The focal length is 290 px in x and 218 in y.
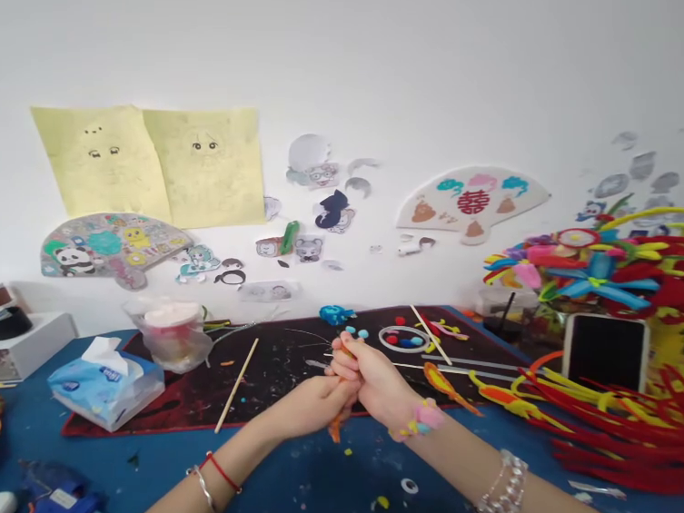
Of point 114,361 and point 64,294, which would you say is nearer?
point 114,361

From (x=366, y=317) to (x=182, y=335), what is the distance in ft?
1.334

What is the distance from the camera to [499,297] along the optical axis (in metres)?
0.711

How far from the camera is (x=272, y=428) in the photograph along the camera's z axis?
0.281 metres

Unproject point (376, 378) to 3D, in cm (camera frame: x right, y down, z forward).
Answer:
(2.9, 16.6, 32.6)

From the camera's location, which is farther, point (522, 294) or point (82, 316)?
point (522, 294)

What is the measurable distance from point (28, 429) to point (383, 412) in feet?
1.569

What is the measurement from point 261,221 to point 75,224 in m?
0.389

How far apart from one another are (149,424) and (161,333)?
152 millimetres

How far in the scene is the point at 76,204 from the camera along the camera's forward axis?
0.453 meters

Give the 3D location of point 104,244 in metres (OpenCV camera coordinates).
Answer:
(-0.501, -0.030, 0.500)

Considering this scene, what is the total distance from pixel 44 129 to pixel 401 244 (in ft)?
2.576

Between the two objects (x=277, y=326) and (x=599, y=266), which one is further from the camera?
(x=277, y=326)

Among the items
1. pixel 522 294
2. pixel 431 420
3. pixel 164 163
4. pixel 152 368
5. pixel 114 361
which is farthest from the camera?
pixel 522 294

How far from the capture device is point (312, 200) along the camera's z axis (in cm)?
59.9

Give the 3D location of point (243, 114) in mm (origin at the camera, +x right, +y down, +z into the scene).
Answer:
(-185, -360, 499)

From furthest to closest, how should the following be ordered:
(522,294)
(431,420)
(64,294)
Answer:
(522,294), (64,294), (431,420)

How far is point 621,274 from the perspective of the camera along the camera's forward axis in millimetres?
506

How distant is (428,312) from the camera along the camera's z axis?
736mm

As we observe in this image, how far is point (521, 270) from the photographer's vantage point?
527mm

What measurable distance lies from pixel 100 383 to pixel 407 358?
483 millimetres

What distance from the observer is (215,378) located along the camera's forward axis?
0.450m

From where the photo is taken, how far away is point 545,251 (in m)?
0.543
